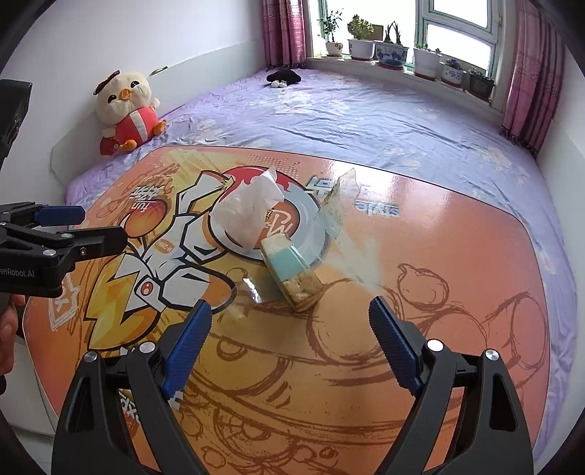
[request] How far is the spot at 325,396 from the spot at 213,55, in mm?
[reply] 1747mm
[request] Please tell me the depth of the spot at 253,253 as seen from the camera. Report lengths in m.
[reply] 0.162m
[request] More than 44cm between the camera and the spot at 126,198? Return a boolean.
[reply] false
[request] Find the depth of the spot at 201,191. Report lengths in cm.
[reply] 21.7cm
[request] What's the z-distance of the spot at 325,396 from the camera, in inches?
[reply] 3.9in
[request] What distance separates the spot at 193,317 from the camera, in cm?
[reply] 9.2cm
